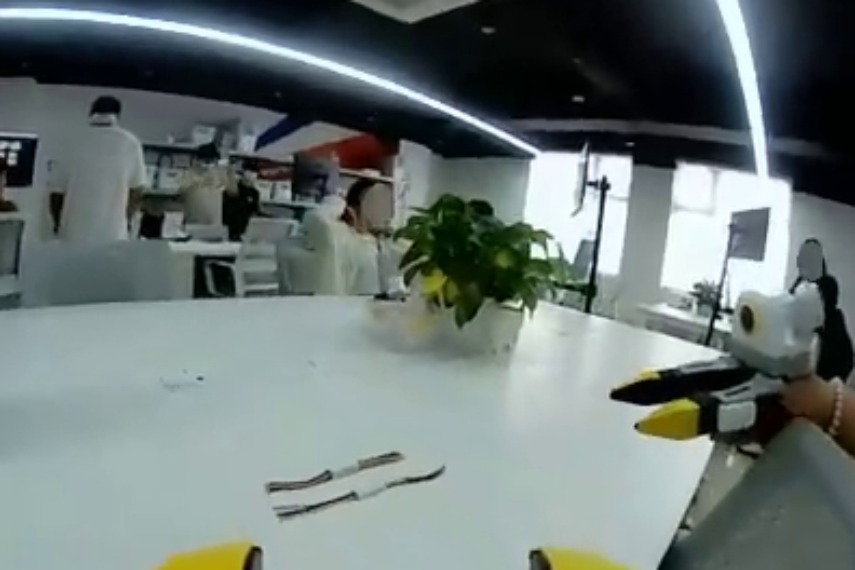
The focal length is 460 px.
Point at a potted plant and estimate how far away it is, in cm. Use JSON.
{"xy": [473, 268], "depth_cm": 90.0}
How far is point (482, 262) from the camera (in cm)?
89.9
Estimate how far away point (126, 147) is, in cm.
205.5
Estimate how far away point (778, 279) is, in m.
3.835
